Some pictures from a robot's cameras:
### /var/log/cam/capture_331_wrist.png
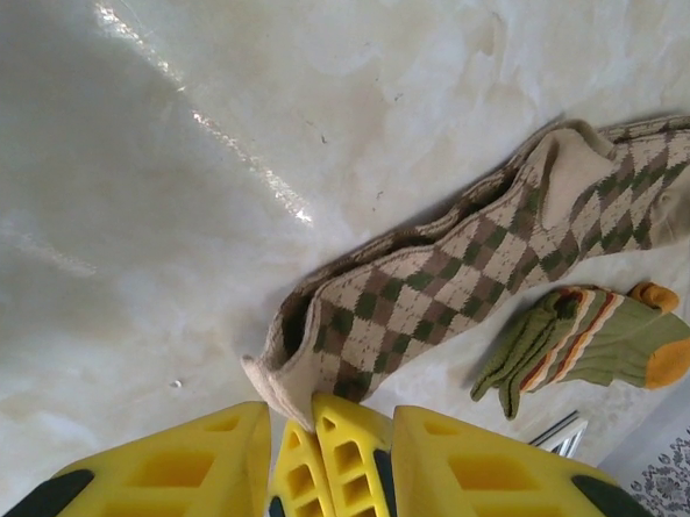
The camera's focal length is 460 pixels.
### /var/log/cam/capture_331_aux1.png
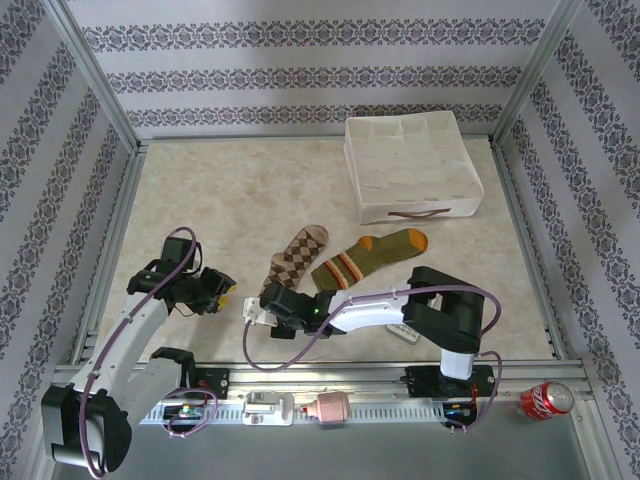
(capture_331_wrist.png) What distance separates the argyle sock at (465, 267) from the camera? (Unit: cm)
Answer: 21.5
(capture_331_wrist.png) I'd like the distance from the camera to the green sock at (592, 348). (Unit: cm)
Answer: 36.8
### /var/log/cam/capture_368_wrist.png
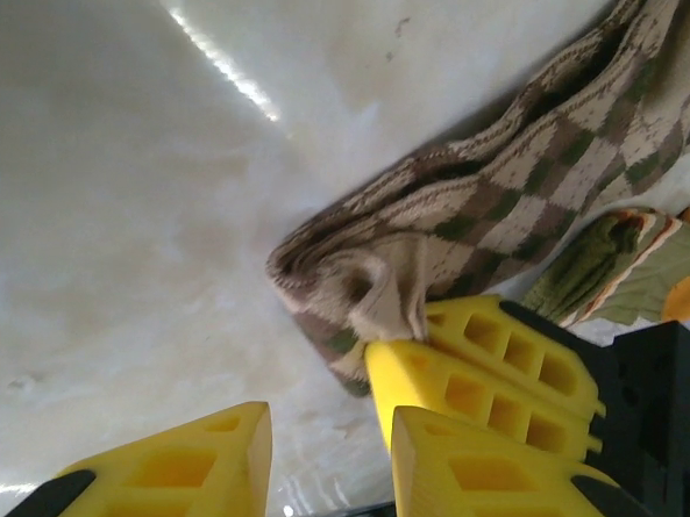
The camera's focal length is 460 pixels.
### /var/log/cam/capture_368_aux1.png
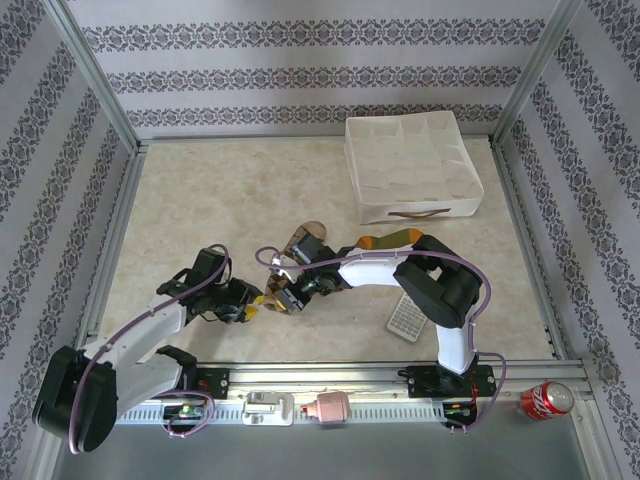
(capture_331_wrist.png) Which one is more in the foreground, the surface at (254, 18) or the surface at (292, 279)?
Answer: surface at (254, 18)
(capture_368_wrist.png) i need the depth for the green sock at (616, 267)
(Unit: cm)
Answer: 20.3
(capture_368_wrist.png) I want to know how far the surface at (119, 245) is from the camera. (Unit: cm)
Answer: 8.5
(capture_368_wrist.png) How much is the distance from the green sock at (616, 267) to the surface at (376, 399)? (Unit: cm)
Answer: 12.9
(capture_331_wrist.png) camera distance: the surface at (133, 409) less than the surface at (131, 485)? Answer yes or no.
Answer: No
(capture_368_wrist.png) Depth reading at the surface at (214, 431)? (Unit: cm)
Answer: 7.6
